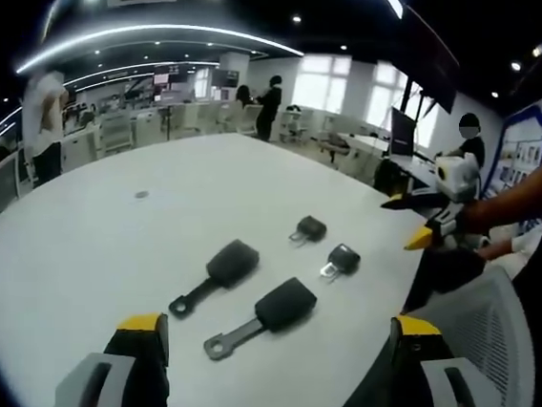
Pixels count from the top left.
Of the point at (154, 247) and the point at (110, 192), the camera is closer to the point at (154, 247).
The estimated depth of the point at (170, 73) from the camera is 140.2 inches.
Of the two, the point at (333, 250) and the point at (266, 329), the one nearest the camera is the point at (266, 329).
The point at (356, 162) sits 91.4 inches from the camera.
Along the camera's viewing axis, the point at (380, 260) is 14.0 inches out.
